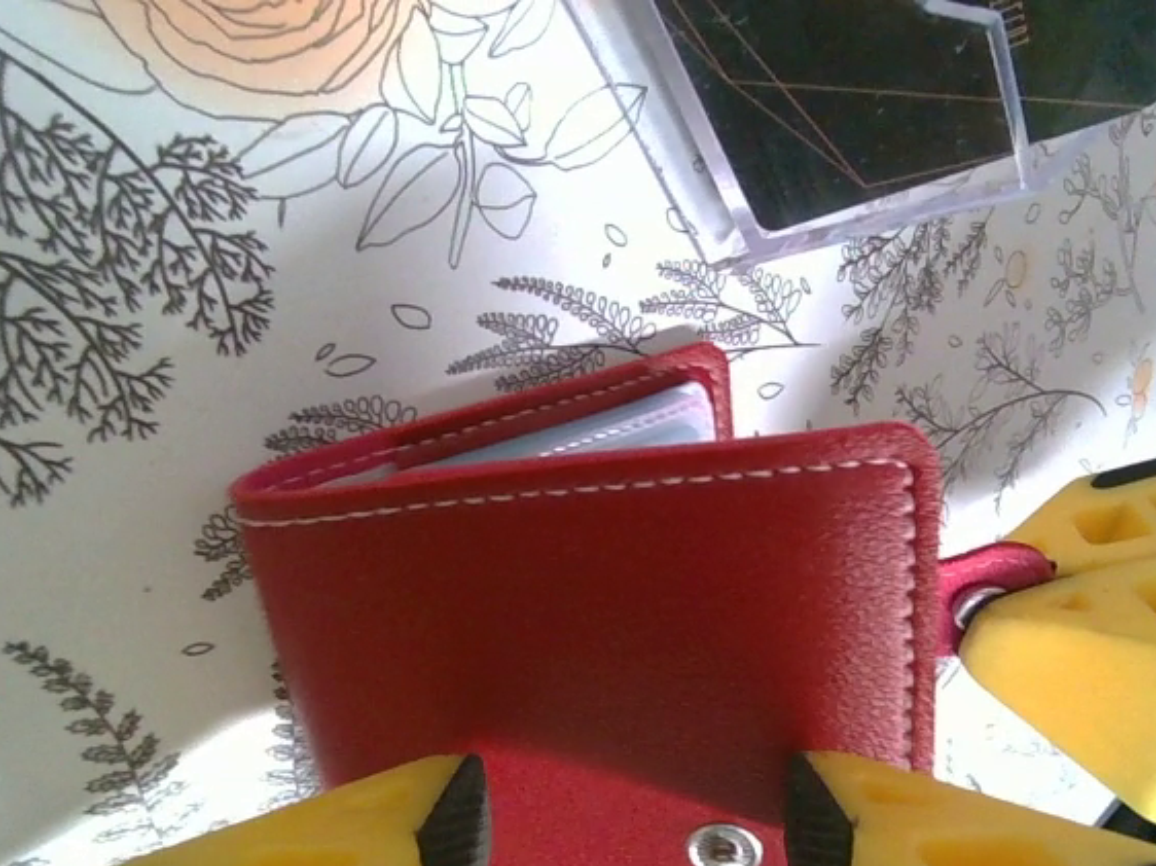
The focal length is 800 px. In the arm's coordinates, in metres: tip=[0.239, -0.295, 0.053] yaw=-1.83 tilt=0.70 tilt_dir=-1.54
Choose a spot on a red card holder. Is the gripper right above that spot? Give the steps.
Red card holder: pixel (640, 626)
Spot straight below the gripper: (637, 788)
Offset right in the image ≈ -0.002 m
Offset up in the image ≈ 0.022 m
Image right, in the arm's axes = (cos(yaw), sin(yaw)) = (cos(-1.83), sin(-1.83)) = (-0.256, -0.967)
Image up, in the arm's axes = (-sin(yaw), cos(yaw)) = (0.967, -0.256)
Move = offset right * image right + offset up * image up = -0.002 * (-0.256, -0.967) + 0.022 * (0.967, -0.256) = (0.022, -0.004) m
Target = tip + move = (0.239, -0.295) + (0.022, -0.004) = (0.261, -0.299) m
Distance to move = sqrt(0.022^2 + (-0.004)^2) = 0.022 m
Lined up (within 0.02 m)? 0.022 >= 0.02, so no
